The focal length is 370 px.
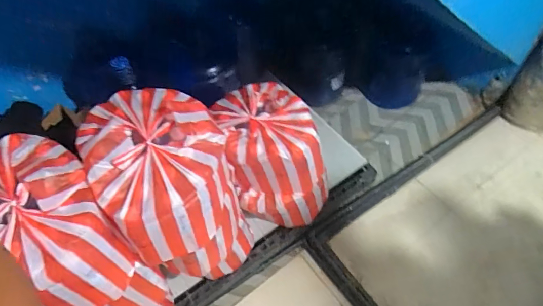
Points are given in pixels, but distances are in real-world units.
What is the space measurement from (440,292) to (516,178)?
597 millimetres

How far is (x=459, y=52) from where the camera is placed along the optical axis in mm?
1459

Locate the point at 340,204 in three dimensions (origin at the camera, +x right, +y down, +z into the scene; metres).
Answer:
(0.250, 0.186, 1.355)

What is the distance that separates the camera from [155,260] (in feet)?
2.763

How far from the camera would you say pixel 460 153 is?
1523mm

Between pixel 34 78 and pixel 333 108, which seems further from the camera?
pixel 333 108

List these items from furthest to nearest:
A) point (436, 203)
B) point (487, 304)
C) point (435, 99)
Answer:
point (435, 99)
point (436, 203)
point (487, 304)

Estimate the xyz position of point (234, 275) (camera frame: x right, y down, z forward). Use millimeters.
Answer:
(-115, 385, 1178)

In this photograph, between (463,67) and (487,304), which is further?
(463,67)

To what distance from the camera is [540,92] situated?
1.403 meters

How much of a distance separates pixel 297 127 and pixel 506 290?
0.902m

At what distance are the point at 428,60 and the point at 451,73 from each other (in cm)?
15.2

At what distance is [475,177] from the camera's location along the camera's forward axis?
1.474m

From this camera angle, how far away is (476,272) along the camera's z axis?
127.8 centimetres

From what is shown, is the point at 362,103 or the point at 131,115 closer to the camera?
the point at 131,115

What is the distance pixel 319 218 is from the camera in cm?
135.0

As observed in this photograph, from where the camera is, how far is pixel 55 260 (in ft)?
2.176

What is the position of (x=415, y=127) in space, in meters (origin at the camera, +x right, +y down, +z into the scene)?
(0.618, -0.110, 1.606)

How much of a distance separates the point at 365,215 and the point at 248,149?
0.659 metres

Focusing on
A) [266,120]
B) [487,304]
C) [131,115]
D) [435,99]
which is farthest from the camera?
[435,99]

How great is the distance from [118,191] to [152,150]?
0.103m

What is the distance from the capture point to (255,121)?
1021mm

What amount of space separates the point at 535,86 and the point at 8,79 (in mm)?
1907
